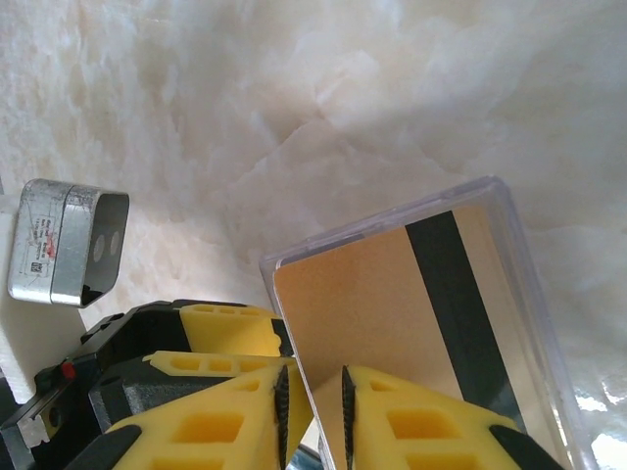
1. Is pixel (571, 261) in excess of 4.9 cm from the lens? True or false?
True
2. Is the box at (500, 196) in excess of 20 cm from the lens? True or false?
False
3. Is the tan credit card at (392, 295) in excess of 4 cm from the lens? True or false?
True
4. Is pixel (34, 139) in excess of 18 cm from the lens? True or false?
True
5. Is pixel (591, 256) in excess of 19 cm from the lens? True or false?
False
